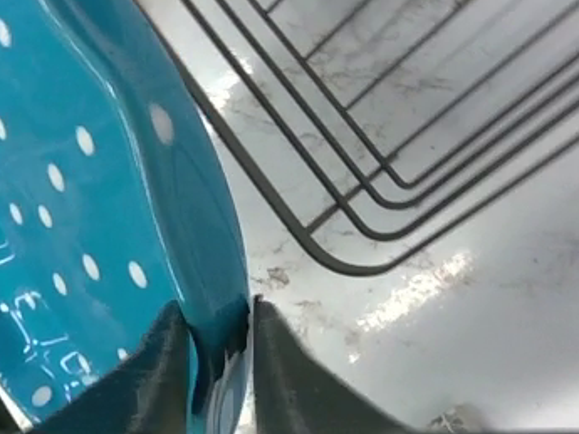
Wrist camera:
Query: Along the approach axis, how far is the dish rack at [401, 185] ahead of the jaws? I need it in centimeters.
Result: 14.0
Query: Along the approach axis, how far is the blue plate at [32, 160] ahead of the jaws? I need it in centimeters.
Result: 7.8
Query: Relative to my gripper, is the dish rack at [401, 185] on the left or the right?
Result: right
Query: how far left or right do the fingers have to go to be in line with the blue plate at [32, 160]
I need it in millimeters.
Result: left by 63
